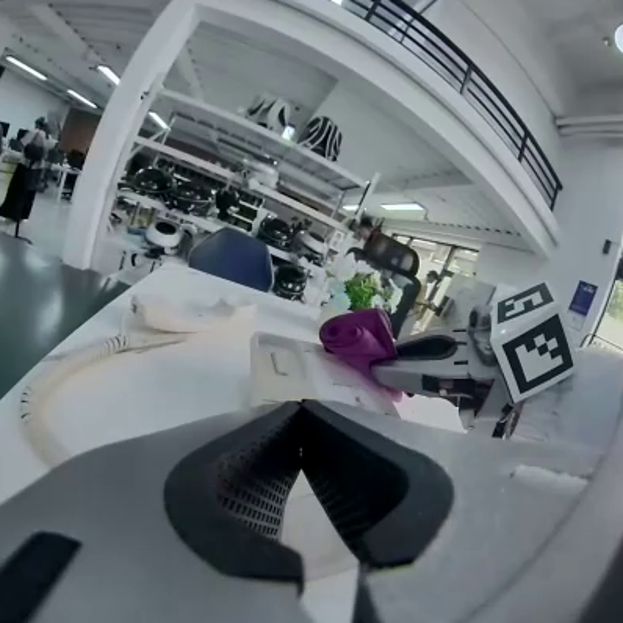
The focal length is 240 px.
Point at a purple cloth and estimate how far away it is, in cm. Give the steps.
Location: (360, 338)
Edge pixels: (331, 352), (392, 337)
Apparent span = √((392 − 331)² + (352 − 337)²) = 63 px
Real span ≈ 6.8 cm
Depth = focal length × real span / apparent span = 240 × 6.8 / 63 = 25.9 cm
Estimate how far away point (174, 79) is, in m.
2.53
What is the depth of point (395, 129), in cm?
232.2
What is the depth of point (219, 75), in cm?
253.3
